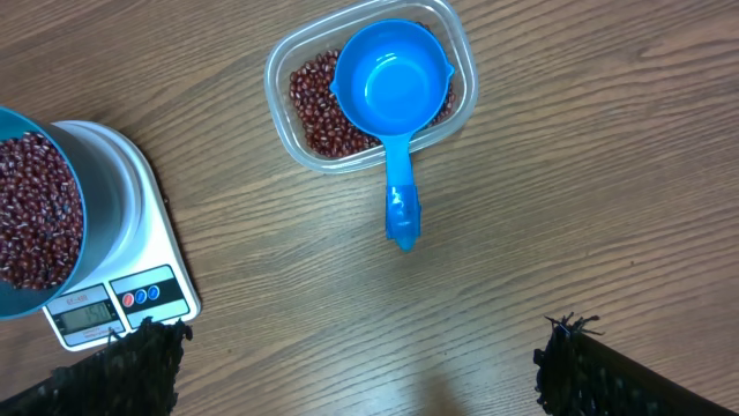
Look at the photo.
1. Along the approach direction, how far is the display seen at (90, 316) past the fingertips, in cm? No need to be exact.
22 cm
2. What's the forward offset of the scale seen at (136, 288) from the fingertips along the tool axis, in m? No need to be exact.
0.23 m
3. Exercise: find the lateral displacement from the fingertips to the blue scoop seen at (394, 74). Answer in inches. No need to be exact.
1 in to the right
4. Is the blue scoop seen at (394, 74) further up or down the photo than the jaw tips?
up
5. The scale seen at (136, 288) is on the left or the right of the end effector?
left
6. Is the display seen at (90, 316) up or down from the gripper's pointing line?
down
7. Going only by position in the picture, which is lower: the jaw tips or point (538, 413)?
point (538, 413)
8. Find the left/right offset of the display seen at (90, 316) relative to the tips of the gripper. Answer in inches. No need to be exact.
11 in to the left
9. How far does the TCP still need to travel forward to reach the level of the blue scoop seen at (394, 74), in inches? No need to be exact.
11 in
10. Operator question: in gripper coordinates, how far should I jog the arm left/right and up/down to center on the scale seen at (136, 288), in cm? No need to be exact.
23 cm to the left / 16 cm down
